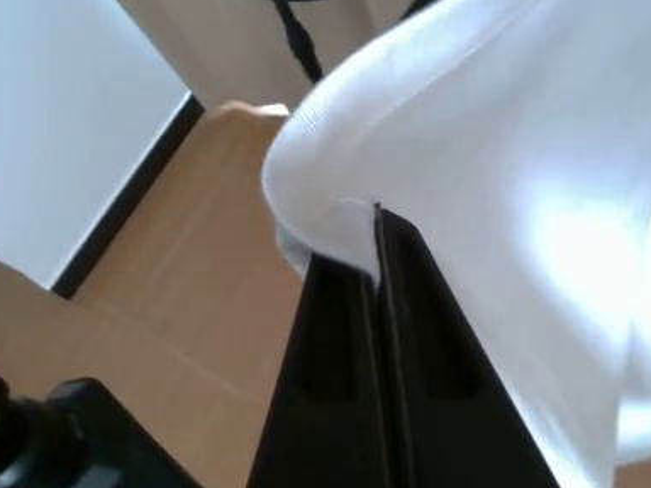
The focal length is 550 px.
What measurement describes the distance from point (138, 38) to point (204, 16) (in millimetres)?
319

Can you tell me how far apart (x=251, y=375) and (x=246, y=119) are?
867mm

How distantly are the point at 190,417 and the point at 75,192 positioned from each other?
75.8 centimetres

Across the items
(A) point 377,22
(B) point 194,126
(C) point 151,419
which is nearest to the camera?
(A) point 377,22

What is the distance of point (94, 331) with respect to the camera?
62.87 inches

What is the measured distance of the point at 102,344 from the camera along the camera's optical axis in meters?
1.568

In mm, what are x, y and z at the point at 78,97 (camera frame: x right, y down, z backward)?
(-688, -410, -1540)

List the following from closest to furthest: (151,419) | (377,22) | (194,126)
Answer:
(377,22) < (151,419) < (194,126)

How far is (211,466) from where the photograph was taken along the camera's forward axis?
1338 mm

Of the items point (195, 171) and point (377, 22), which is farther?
point (195, 171)

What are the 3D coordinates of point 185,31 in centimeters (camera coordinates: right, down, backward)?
(-37.7, -57.5, -149.3)

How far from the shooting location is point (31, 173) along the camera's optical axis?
5.012 feet

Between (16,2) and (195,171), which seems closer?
(16,2)

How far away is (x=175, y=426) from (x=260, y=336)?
1.024ft

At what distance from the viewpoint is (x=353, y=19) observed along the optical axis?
1.088 metres

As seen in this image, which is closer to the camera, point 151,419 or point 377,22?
point 377,22

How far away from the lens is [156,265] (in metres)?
1.669

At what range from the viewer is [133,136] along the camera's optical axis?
5.649 ft

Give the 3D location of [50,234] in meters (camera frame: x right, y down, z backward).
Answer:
(-0.819, -0.029, -1.639)

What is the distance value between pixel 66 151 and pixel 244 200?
52.7 centimetres

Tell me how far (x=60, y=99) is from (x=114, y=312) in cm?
61.5

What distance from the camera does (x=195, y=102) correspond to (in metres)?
1.864

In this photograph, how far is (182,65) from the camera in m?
1.674
